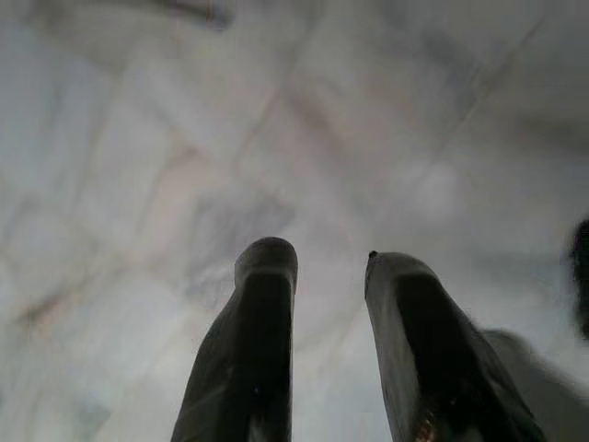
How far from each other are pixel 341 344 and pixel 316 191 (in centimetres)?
27.0

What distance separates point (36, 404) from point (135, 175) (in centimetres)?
55.5

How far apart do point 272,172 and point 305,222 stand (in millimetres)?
103

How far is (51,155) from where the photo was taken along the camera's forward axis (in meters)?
0.821

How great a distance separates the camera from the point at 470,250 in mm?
600

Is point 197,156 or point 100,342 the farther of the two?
point 100,342

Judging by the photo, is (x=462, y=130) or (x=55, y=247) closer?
(x=462, y=130)

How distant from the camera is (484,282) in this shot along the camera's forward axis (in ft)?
1.966

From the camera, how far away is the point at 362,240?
2.068 ft

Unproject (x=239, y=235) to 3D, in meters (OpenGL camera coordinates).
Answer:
(-0.103, -0.025, -0.668)

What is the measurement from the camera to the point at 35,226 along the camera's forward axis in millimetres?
816

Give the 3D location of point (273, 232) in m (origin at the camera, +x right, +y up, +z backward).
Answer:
(-0.042, -0.020, -0.655)

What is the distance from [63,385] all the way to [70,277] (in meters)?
0.234

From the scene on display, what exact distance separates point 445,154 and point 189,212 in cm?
45.7

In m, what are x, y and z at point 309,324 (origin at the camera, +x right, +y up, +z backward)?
(0.021, -0.181, -0.657)

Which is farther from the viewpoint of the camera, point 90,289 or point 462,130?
point 90,289

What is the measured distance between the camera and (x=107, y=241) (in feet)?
2.505

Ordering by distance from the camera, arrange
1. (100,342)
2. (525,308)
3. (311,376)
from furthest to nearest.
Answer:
(100,342) > (311,376) > (525,308)

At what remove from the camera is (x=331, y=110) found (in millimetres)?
625

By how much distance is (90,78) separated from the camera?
32.23 inches

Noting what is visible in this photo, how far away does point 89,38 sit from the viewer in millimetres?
823

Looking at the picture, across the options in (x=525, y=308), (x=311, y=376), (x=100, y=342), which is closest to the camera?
(x=525, y=308)

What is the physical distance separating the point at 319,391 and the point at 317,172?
387 millimetres
